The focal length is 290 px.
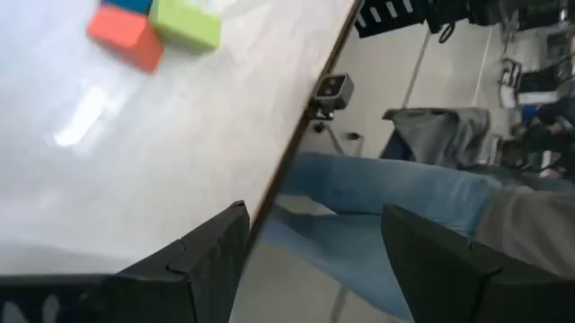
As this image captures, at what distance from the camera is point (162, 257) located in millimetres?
65

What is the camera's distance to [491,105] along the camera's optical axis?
417.4cm

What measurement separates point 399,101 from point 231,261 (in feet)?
7.887

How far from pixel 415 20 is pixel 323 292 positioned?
5.221 ft

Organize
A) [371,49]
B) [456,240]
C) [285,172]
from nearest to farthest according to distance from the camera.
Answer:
1. [456,240]
2. [285,172]
3. [371,49]

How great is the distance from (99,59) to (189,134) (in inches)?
3.96

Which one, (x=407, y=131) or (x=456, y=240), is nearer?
(x=456, y=240)

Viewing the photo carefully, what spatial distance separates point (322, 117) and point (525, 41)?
515.5cm

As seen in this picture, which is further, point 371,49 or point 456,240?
point 371,49

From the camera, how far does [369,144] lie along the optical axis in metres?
2.015

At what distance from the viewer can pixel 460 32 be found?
3109 millimetres

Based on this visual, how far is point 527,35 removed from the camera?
4069mm

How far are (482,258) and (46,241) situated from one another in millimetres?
290

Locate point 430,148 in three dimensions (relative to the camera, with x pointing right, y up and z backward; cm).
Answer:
(64.1, 7.2, -132.1)

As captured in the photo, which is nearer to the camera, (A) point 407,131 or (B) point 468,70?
(A) point 407,131

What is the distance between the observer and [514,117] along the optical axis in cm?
388.5

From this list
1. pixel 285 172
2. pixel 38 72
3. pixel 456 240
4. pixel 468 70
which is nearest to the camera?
pixel 456 240

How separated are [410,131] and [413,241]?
1366mm

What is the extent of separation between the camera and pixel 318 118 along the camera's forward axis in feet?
1.403

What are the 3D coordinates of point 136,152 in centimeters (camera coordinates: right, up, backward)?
(-14.4, 1.1, -27.0)

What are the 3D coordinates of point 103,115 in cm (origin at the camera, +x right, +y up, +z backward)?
(-16.2, 4.2, -25.0)

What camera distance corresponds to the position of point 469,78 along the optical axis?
11.228 ft

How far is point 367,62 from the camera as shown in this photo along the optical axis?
190.9 cm

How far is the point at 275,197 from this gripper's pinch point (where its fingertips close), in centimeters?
29.1

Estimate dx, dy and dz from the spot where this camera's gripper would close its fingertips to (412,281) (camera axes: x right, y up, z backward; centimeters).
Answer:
(2.5, -1.5, 2.6)

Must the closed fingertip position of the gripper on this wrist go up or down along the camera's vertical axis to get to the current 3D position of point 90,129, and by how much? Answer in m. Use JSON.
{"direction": "up", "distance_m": 0.048}

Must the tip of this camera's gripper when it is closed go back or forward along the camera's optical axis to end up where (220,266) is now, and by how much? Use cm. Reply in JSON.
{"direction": "back", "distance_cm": 3.5}
